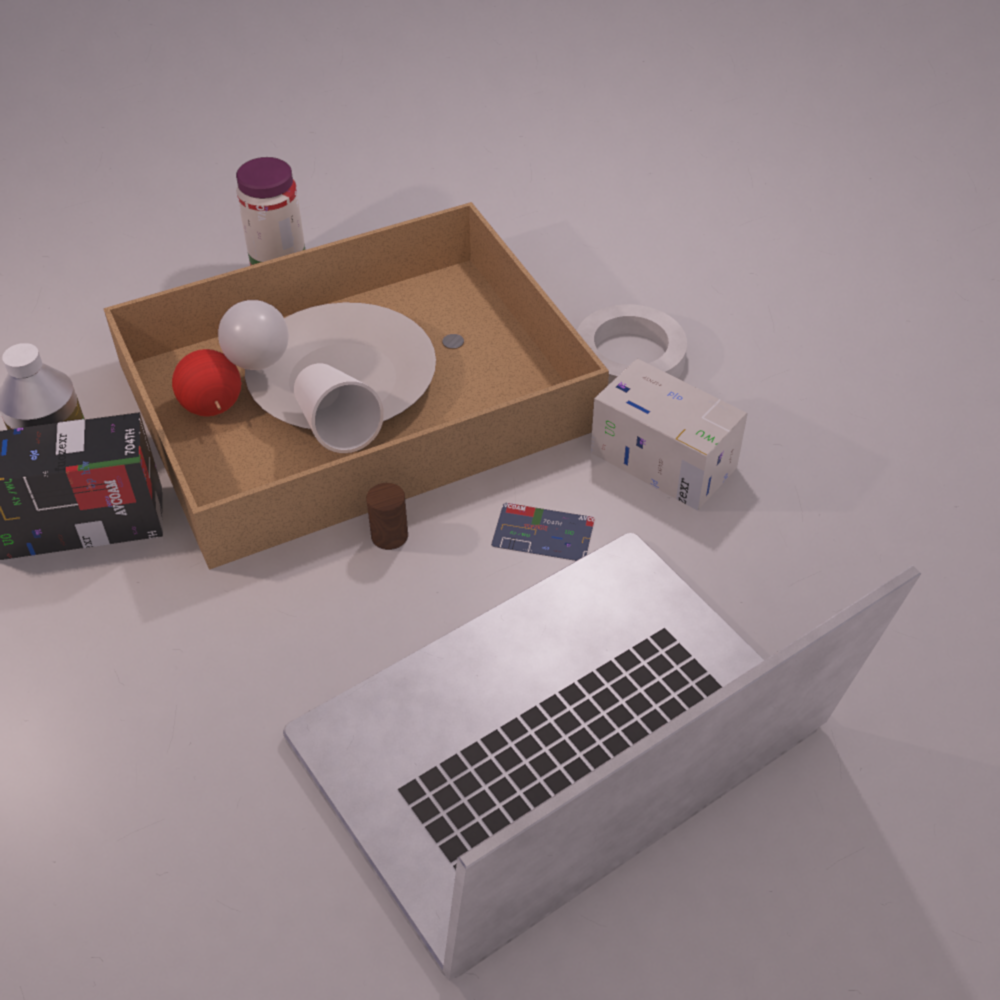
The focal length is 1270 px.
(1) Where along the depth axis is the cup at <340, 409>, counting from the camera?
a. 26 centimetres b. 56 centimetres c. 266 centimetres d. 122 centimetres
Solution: d. 122 centimetres
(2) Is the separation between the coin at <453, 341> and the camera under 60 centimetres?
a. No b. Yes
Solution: a. No
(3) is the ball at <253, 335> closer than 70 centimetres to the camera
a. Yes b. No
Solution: b. No
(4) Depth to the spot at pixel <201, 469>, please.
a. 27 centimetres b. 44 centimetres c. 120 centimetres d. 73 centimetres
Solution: c. 120 centimetres
